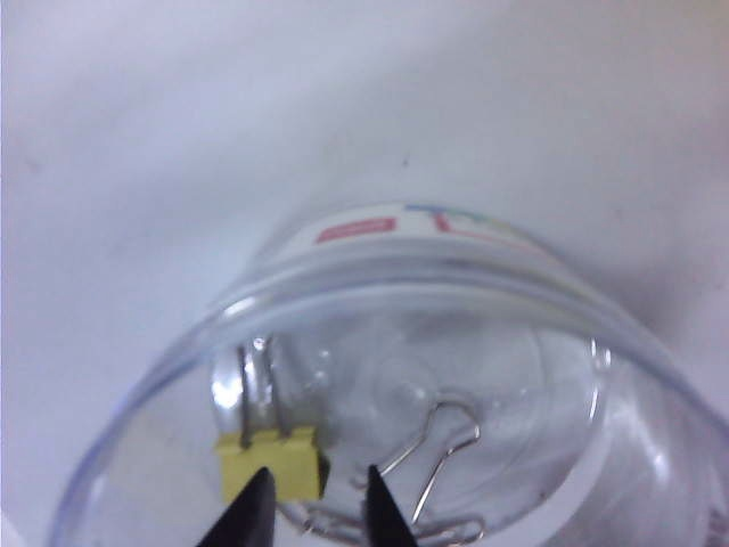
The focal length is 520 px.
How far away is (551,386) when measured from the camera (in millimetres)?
126

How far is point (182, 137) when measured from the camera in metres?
0.12

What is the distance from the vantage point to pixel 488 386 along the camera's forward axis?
0.13 m

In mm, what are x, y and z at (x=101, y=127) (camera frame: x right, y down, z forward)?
(-61, -33, 119)

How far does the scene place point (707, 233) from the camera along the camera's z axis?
0.12m

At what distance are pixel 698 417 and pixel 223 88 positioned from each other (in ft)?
0.46

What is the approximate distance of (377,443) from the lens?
13.2cm

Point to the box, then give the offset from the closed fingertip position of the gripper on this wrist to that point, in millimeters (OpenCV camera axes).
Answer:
[399,275], offset (15, -36, 23)

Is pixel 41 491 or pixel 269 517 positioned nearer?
pixel 269 517

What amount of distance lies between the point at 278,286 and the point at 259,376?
2.4 cm

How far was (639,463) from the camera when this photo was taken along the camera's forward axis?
0.13 metres

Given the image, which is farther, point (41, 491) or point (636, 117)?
point (41, 491)

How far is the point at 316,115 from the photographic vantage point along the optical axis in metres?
0.12

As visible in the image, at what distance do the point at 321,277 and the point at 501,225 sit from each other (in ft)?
0.14

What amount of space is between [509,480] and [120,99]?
0.13 m

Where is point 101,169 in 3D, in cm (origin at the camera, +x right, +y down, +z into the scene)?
(-6.3, -2.4, 12.1)

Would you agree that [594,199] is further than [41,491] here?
No

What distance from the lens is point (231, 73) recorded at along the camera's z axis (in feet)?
0.38
